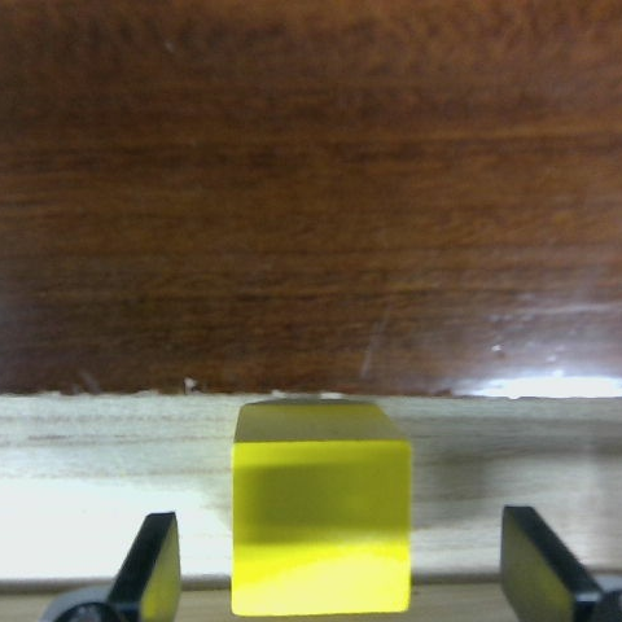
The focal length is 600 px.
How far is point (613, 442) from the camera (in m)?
0.220
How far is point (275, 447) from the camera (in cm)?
16.1
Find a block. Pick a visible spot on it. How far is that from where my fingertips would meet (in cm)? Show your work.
Where the fingertips would meet: pixel (336, 528), depth ≈ 16.0 cm
Block: pixel (319, 467), depth ≈ 16.2 cm
Ahead = object depth - fingertip depth = 16.2 - 16.0 = 0.2 cm
Right of the fingertips ≈ -0.4 cm
Down from the fingertips ≈ -1.6 cm
Total distance = sqrt(ahead^2 + right^2 + down^2) = sqrt(0.2^2 + (-0.4)^2 + (-1.6)^2) = 1.7 cm
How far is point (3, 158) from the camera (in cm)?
12.0
